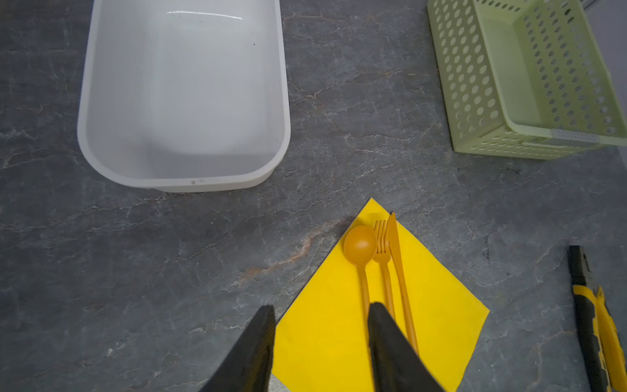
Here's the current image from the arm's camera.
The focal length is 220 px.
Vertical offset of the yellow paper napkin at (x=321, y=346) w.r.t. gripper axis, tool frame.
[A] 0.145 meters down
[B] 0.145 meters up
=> A
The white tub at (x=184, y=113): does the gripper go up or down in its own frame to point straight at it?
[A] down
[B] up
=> B
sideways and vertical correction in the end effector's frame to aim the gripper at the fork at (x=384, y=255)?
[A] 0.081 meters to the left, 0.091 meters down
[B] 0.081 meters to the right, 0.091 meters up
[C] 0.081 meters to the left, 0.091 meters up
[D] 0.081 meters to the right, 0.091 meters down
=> D
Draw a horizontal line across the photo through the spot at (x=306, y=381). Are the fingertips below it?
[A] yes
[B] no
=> B
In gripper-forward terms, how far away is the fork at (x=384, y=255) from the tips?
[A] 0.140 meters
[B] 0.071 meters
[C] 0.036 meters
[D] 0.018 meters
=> A
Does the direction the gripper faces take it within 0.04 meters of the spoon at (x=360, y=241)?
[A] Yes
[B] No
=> B
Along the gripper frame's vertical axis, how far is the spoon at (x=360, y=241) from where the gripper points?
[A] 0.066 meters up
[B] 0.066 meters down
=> B
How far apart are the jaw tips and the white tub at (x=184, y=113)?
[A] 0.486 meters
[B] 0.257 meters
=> B
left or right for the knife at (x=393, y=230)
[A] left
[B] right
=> B
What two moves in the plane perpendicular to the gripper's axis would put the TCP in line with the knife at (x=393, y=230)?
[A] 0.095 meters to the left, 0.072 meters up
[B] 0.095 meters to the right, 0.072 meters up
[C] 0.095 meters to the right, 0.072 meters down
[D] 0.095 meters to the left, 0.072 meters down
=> C
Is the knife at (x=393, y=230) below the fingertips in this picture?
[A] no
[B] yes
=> A
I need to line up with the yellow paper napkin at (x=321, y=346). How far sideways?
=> 0.005 meters to the right
